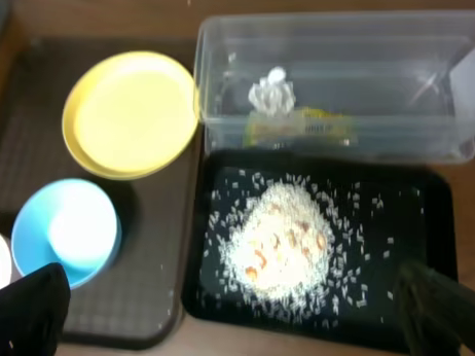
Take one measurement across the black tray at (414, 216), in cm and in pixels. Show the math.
Actual span: about 27.8 cm
Opposite edges: (193, 231), (456, 266)
Span in pixels = sqrt((456 - 193)^2 + (266 - 231)^2) = 265 px
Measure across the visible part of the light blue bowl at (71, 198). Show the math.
Actual span: about 12.2 cm
Opposite edges: (16, 217), (119, 245)
Span in pixels = sqrt((119 - 16)^2 + (245 - 217)^2) = 107 px
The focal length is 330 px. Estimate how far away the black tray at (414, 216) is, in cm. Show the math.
Depth = focal length * actual span / span in pixels = 330 * 27.8 / 265 = 34.6 cm
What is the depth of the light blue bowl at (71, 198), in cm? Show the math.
Depth = focal length * actual span / span in pixels = 330 * 12.2 / 107 = 37.6 cm
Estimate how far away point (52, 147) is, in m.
0.454
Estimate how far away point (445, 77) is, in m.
0.426
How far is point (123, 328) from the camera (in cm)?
37.2
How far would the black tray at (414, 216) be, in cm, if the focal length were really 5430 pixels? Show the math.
Depth = focal length * actual span / span in pixels = 5430 * 27.8 / 265 = 569.6 cm
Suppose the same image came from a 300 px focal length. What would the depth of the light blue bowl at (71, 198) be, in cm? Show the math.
Depth = focal length * actual span / span in pixels = 300 * 12.2 / 107 = 34.2 cm
